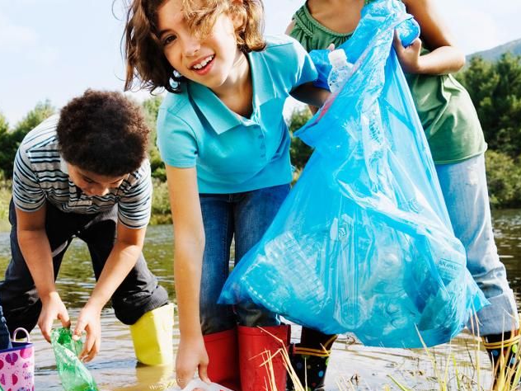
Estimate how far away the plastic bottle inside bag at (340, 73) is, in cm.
240.0
